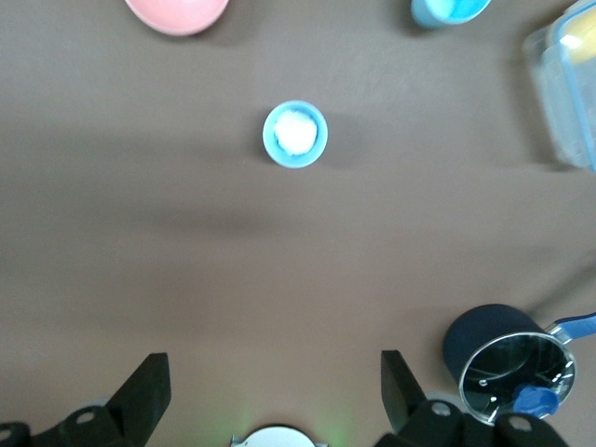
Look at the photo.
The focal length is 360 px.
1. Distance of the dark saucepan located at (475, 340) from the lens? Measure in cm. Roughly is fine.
About 54 cm
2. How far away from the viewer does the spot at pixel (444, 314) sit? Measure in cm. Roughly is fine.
About 59 cm
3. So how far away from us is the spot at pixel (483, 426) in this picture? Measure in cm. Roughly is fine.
About 10 cm
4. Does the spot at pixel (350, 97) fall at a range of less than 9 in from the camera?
No
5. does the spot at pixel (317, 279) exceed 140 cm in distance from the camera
No
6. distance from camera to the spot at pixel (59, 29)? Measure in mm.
About 461 mm
